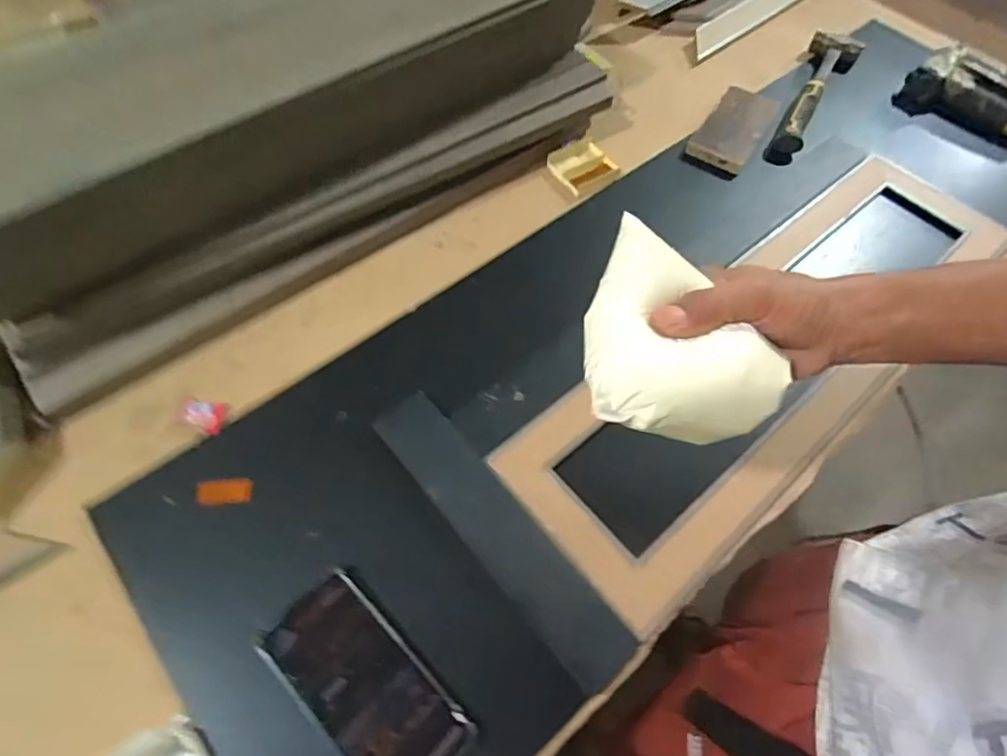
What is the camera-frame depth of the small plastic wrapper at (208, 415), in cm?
50.7
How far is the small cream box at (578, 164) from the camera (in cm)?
69.6
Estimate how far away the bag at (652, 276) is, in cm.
30.5
